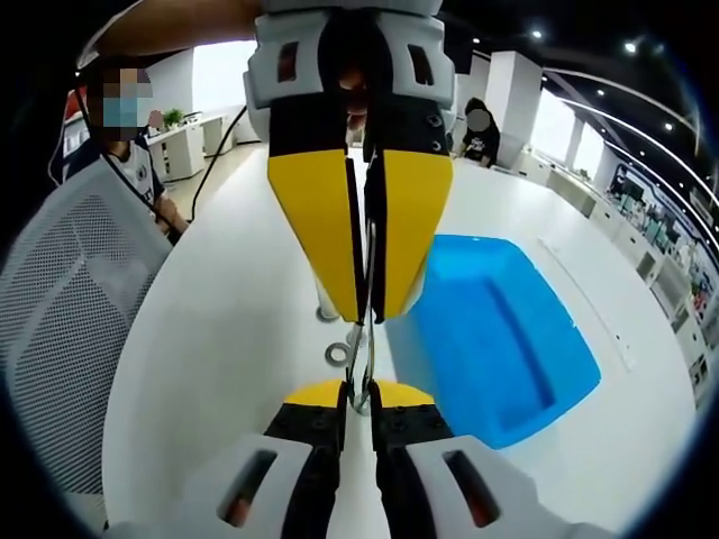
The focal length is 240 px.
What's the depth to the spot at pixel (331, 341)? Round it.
17cm from the camera.

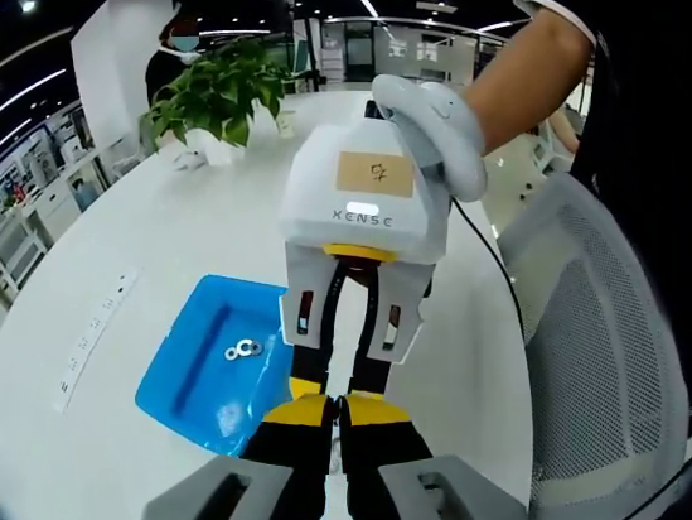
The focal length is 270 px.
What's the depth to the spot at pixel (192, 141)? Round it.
60cm from the camera.

